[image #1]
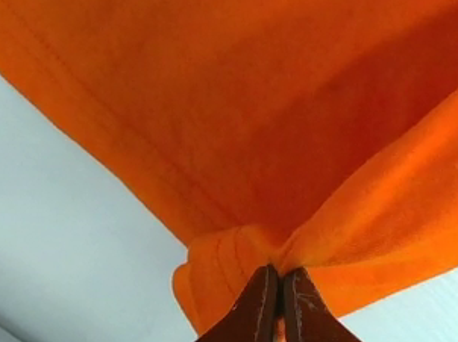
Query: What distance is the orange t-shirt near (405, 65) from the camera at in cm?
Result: Estimated at 18.8 cm.
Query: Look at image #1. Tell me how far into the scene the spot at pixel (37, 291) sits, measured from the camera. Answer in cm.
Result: Close to 26.9 cm.
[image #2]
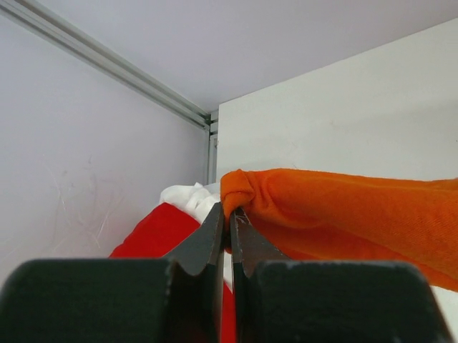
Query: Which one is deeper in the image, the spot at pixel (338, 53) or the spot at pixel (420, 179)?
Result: My answer is the spot at pixel (338, 53).
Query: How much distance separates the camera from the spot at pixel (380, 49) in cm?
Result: I'd estimate 44.0 cm.
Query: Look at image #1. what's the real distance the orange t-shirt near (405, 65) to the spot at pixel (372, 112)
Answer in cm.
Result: About 1.9 cm apart.
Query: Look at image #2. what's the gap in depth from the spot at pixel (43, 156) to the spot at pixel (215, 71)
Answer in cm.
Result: Depth difference is 13.4 cm.
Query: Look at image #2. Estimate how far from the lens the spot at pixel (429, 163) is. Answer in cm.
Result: Roughly 36.3 cm from the viewpoint.
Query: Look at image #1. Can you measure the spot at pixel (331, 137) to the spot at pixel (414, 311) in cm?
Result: Roughly 8.5 cm in a straight line.
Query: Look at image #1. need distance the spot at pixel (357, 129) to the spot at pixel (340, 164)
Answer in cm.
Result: Close to 1.4 cm.
